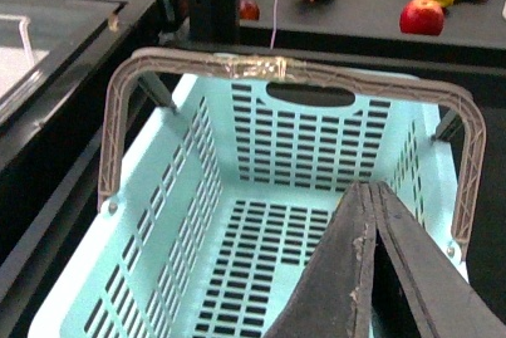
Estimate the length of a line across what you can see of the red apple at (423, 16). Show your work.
Actual size ~ 9.3 cm
Endpoints: (401, 16), (443, 16)
Apparent size = 443 - 401 = 42 px
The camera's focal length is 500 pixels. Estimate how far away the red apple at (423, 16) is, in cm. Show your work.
Distance from the camera = focal length * actual size / apparent size = 500 * 9.3 / 42 = 110.7 cm
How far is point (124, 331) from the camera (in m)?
0.410
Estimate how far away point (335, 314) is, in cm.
6.4
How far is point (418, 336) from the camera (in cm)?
6.3
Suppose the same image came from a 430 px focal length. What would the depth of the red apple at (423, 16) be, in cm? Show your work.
Distance from the camera = focal length * actual size / apparent size = 430 * 9.3 / 42 = 95.2 cm
